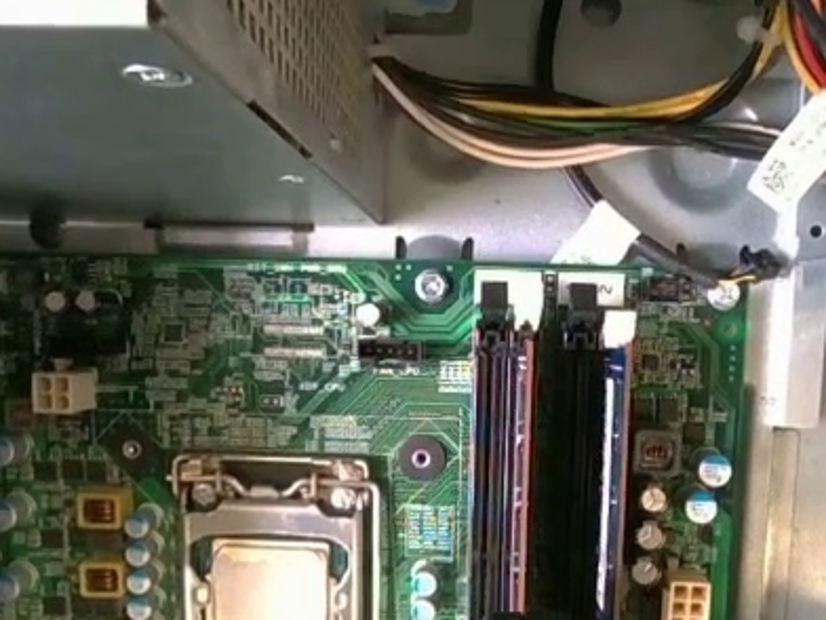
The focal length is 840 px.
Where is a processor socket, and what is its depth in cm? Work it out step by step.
Location: (270, 587)
Endpoints: (211, 601), (329, 603)
Size in the image = sqrt((329 - 211)**2 + (603 - 601)**2) = 118 px
Actual size ~ 3.1 cm
Distance from the camera = focal length * actual size / size in the image = 840 * 3.1 / 118 = 22.1 cm
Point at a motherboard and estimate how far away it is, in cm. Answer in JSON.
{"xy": [125, 509], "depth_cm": 21.2}
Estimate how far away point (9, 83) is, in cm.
8.3
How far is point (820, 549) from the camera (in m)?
0.230
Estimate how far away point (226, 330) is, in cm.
21.0
